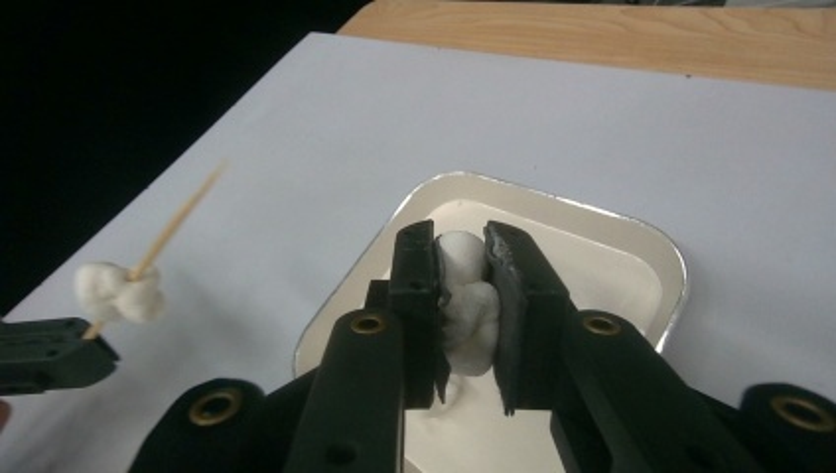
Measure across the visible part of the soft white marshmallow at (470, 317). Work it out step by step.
Physical span ≈ 3.5 cm
Opposite edges: (467, 232), (472, 374)
Span in pixels = sqrt((472 - 467)^2 + (374 - 232)^2) = 142 px
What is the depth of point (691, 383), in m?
0.167
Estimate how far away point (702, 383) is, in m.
0.166
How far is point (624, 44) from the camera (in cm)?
31.9
